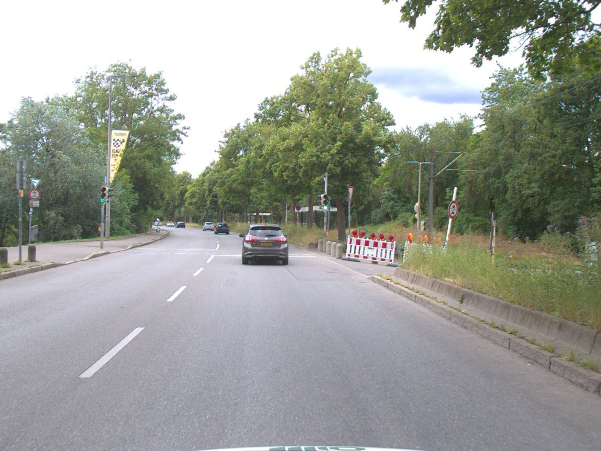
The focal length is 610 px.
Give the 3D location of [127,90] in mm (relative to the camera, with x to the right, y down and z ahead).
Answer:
(-17133, -12708, 59429)

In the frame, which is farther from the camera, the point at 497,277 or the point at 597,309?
the point at 497,277

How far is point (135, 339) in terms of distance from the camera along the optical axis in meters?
8.07

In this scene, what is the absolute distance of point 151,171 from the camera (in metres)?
59.8

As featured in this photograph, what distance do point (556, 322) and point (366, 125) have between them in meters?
28.0

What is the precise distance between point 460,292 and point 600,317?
4547mm

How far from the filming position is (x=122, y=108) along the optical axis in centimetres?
6198

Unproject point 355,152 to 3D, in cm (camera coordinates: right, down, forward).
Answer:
(315, -406, 3519)

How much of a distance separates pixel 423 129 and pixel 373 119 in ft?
97.1

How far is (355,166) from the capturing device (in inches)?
1376

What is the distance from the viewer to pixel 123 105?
219 feet

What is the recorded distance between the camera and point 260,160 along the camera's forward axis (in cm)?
4265

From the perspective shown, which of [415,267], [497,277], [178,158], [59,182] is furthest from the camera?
[178,158]

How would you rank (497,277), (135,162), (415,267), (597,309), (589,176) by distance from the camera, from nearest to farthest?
(597,309) < (497,277) < (415,267) < (589,176) < (135,162)

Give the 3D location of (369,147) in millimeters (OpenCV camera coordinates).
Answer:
(4189, -4473, 36860)

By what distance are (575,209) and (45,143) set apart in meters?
38.4

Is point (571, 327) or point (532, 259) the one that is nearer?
point (571, 327)

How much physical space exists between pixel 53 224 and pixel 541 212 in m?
36.0

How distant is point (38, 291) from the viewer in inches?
523

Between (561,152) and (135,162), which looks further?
(135,162)

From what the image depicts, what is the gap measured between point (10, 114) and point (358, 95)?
26.2 m

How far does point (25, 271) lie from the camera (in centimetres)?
1732

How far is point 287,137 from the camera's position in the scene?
36996 millimetres
